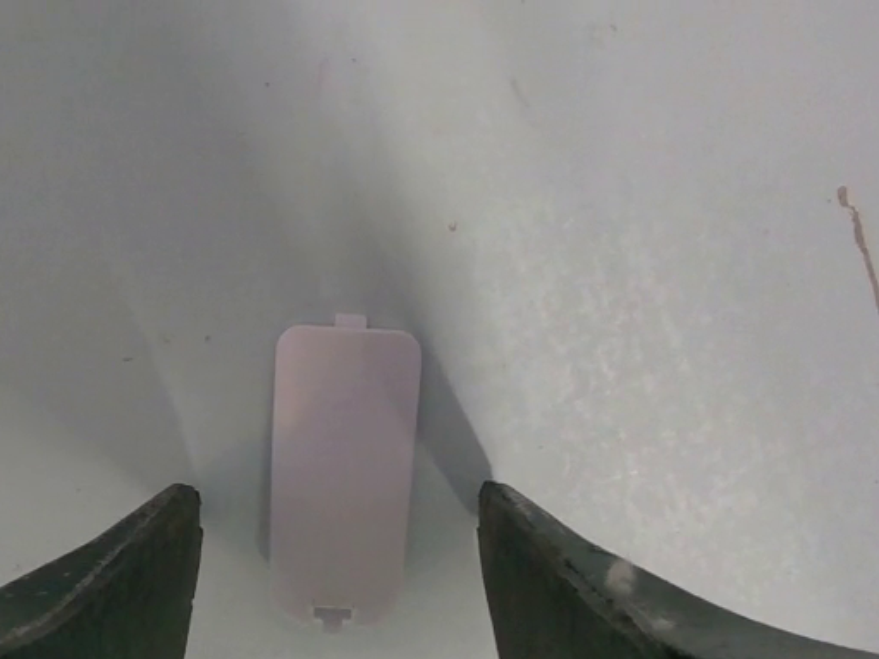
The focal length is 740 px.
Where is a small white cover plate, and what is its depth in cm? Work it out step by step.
Location: (344, 451)
Endpoints: (270, 467), (413, 477)
Apparent span = √((413 − 270)² + (477 − 467)²) = 143 px
Real span ≈ 2.9 cm
Depth = focal length × real span ÷ apparent span = 740 × 2.9 ÷ 143 = 15.0 cm
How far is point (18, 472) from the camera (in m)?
0.150
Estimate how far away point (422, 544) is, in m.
0.154
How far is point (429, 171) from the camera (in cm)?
13.1
